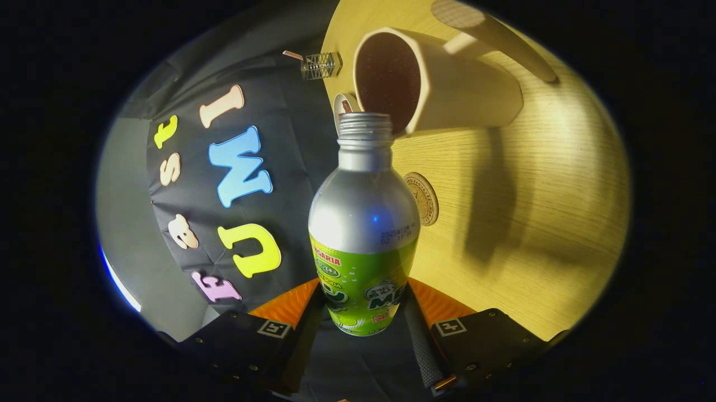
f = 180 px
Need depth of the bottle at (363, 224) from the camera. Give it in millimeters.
78 mm
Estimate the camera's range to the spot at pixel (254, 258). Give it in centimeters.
73.4 cm
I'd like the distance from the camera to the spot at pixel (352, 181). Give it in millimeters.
83 mm
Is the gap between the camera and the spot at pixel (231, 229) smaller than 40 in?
yes
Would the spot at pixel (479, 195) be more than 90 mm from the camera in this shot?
yes
